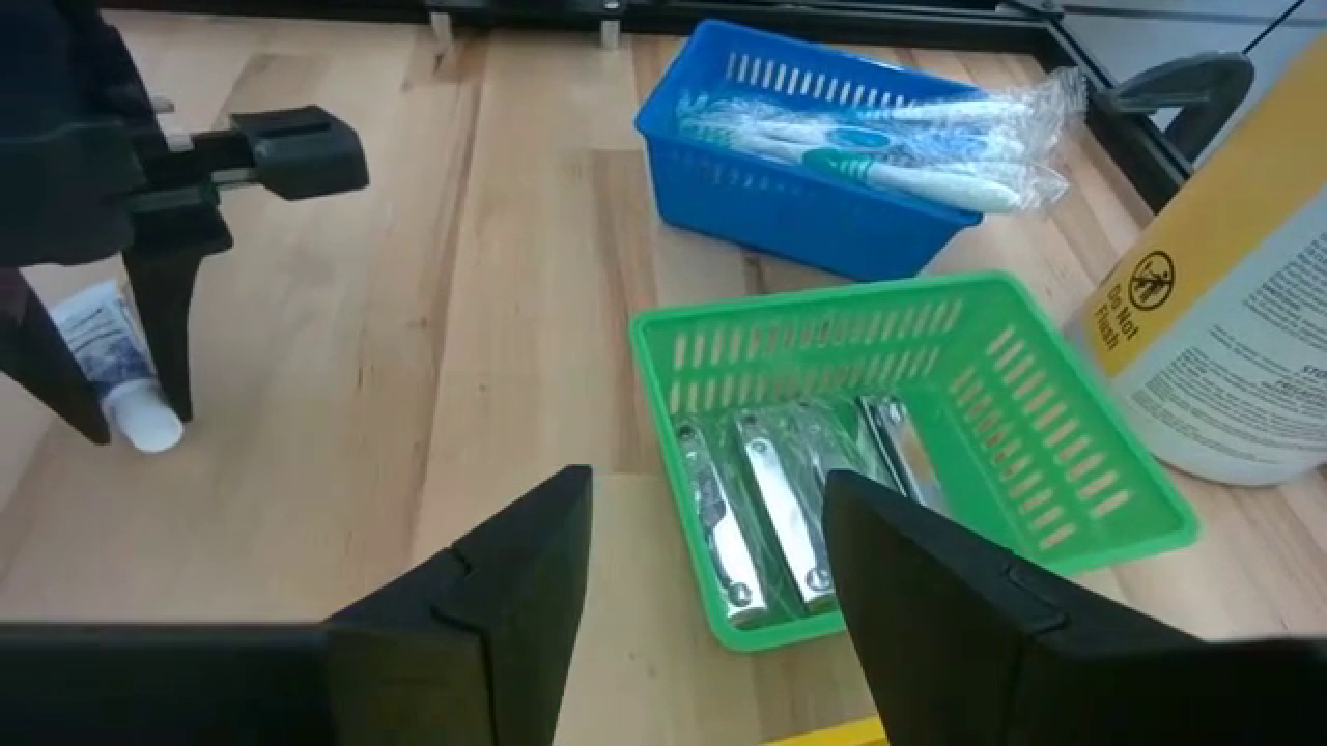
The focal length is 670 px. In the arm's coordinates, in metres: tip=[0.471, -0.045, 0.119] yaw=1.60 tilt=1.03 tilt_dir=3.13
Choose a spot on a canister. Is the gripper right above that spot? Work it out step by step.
Canister: at (1245, 311)
Spot straight below the gripper: (659, 687)
Offset right in the picture ≈ 0.194 m
Offset up in the picture ≈ 0.105 m
Picture right, in the arm's axes = (cos(yaw), sin(yaw)) = (cos(1.60), sin(1.60)) = (-0.029, 1.000)
Picture up, in the arm's axes = (-sin(yaw), cos(yaw)) = (-1.000, -0.029)
Move = offset right · picture right + offset up · picture up = 0.194 · (-0.029, 1.000) + 0.105 · (-1.000, -0.029) = (-0.111, 0.191) m
Goal = tip + move = (0.471, -0.045) + (-0.111, 0.191) = (0.360, 0.146) m
Length of the move = √((-0.111)² + 0.191²) = 0.221 m
Lined up (within 0.02 m)? 0.221 ≥ 0.02, so no
